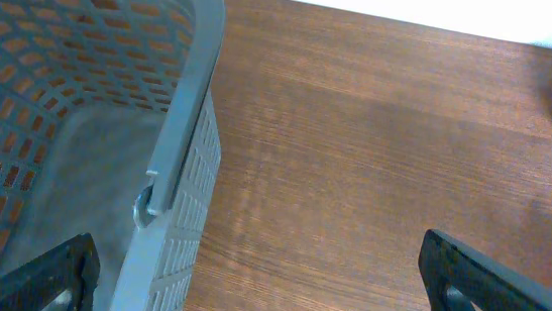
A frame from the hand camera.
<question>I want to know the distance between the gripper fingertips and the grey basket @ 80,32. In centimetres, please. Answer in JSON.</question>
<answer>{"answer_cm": 31.2}</answer>
